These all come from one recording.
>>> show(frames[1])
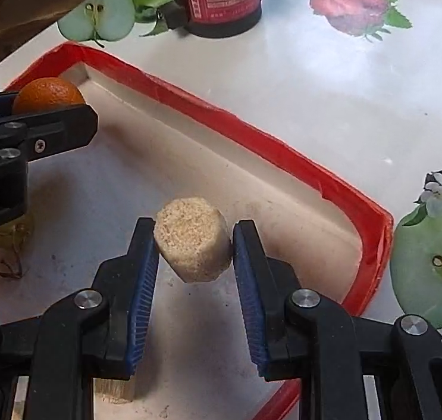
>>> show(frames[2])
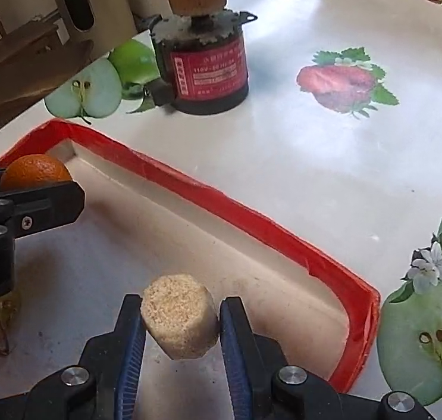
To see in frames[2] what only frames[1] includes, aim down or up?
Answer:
down
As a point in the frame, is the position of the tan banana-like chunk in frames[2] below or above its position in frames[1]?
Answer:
below
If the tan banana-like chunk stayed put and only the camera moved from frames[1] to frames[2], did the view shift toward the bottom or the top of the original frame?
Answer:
the top
